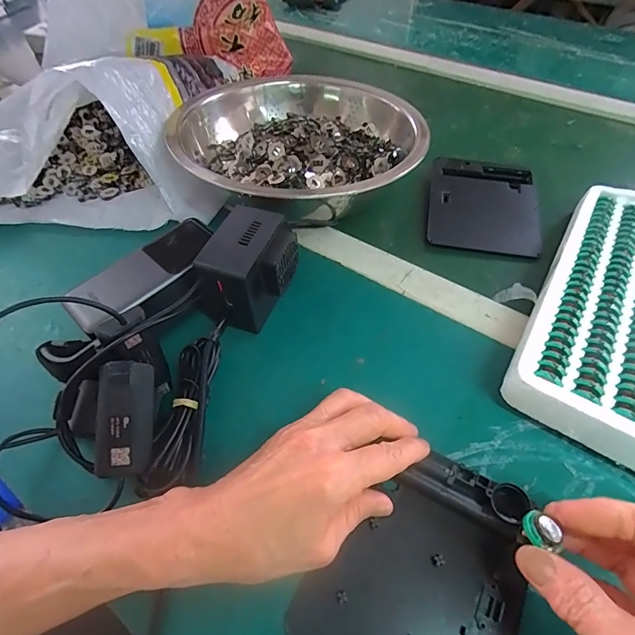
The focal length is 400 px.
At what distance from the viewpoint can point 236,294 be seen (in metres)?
0.300

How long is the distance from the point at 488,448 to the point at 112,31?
0.907 meters

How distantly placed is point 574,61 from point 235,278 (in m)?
0.724

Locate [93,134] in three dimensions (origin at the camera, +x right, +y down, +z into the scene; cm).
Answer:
(-30.0, -24.5, 53.2)

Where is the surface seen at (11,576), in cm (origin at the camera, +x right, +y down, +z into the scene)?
(-15.6, 13.2, 20.3)

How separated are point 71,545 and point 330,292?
25.1 centimetres

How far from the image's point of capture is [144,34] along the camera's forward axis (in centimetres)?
53.6

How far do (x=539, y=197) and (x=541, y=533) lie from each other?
35.6 centimetres

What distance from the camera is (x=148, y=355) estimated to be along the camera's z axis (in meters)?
0.278

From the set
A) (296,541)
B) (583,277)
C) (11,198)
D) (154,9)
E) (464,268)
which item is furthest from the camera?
(154,9)

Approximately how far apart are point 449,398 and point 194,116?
39.4 cm

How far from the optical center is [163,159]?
0.401m

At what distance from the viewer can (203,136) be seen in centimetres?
46.3

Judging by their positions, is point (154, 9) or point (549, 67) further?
point (549, 67)

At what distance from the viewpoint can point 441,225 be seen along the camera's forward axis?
0.416m

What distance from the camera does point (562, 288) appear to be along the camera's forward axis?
321 millimetres

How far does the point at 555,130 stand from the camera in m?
0.535

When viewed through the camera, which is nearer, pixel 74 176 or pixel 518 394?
pixel 518 394

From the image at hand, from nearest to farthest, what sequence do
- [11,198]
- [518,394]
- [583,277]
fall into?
[518,394]
[583,277]
[11,198]

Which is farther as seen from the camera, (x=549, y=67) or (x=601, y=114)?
(x=549, y=67)

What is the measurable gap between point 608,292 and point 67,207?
54.8cm

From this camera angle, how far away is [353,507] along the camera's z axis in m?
0.231

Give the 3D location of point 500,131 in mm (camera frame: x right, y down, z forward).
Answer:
(250, -254, 543)
